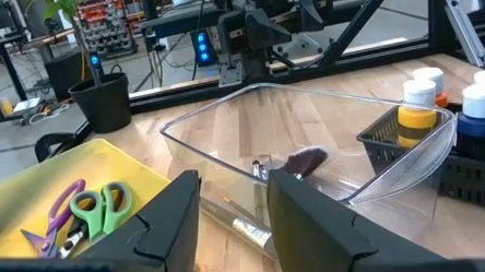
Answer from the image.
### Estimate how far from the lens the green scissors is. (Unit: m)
0.420m

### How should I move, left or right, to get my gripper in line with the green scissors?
left

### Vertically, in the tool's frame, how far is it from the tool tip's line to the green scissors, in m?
down 0.187m

